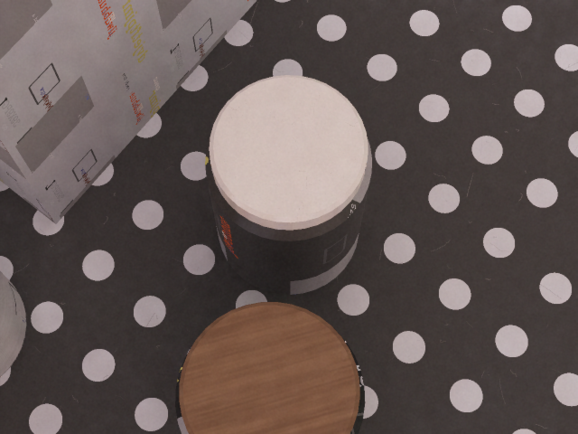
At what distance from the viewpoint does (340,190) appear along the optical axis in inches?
19.15

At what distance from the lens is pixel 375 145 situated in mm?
629

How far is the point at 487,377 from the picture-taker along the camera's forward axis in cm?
58.5

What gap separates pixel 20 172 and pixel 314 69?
0.647ft

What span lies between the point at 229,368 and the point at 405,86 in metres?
0.249

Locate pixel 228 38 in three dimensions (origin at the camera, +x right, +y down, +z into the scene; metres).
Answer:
(-0.037, -0.109, 0.652)

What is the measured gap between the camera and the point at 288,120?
498mm

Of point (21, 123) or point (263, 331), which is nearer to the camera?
point (263, 331)

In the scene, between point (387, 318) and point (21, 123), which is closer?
point (21, 123)

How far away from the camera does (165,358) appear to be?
0.588 metres

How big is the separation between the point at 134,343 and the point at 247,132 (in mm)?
159

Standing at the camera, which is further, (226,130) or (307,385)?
(226,130)

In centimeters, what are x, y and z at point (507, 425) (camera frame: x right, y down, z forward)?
(11.8, 11.3, 57.7)

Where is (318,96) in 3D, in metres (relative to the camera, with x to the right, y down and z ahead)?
(0.014, -0.057, 0.502)

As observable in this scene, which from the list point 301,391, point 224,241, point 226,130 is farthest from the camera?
point 224,241

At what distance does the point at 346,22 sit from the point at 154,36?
0.141 metres

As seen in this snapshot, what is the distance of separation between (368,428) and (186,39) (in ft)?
0.783

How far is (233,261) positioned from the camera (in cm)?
58.0

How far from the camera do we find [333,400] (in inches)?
18.06

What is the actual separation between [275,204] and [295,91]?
0.187 ft

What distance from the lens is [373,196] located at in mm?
619

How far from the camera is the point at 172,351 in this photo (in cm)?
59.0

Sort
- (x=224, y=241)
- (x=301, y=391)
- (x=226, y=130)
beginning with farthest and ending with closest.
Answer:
(x=224, y=241) > (x=226, y=130) > (x=301, y=391)
